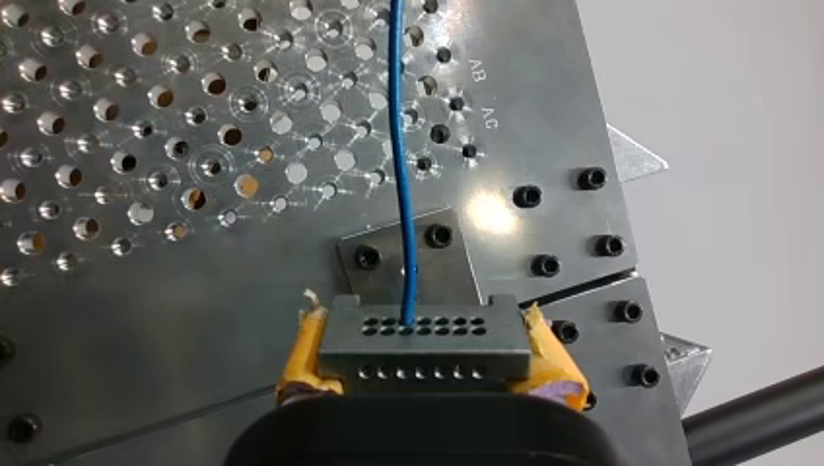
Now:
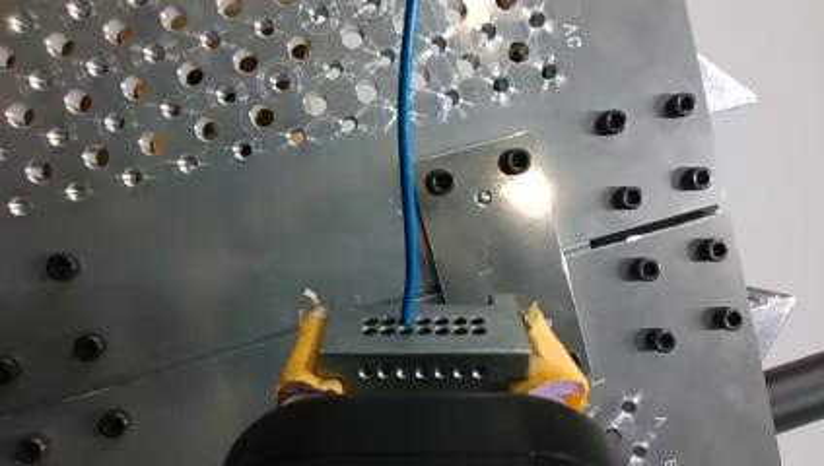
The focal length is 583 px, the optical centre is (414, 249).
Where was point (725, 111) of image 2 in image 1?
[641, 178]
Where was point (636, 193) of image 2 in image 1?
[553, 261]
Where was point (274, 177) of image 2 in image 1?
[207, 257]
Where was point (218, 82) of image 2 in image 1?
[151, 168]
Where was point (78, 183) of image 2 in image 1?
[13, 268]
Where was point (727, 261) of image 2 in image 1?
[642, 322]
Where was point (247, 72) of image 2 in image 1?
[179, 159]
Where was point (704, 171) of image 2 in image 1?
[616, 239]
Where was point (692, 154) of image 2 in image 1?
[605, 223]
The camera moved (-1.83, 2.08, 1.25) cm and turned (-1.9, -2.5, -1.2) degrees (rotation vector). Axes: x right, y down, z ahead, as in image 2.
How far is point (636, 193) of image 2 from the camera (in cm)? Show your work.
In image 1: (553, 261)
Lens distortion: small
With the camera's turn undone = (553, 261) rotated by (1.9, 2.5, 1.2) degrees = (580, 245)
Parallax in x = 580 − 636 = -56 px
Pixels from centre = 580 − 414 = 166 px
Depth = (focal length × move right − pixels from centre × move ahead) ÷ parallax = (583 × (-1.83) − 166 × 1.25) ÷ (-56) = (-1066.89 − 207.5) ÷ (-56) = -1274.39 ÷ (-56) = 22.8 cm
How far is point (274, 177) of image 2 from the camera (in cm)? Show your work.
In image 1: (207, 257)
Lens distortion: small
With the camera's turn undone = (207, 257) rotated by (1.9, 2.5, 1.2) degrees = (235, 234)
Parallax in y = 234 − 177 = 57 px
Pixels from centre = 234 − 249 = -15 px
Depth = (focal length × move down − pixels from centre × move ahead) ÷ parallax = (583 × 2.08 − (-15) × 1.25) ÷ 57 = (1212.64 − (-18.75)) ÷ 57 = 1231.39 ÷ 57 = 21.6 cm
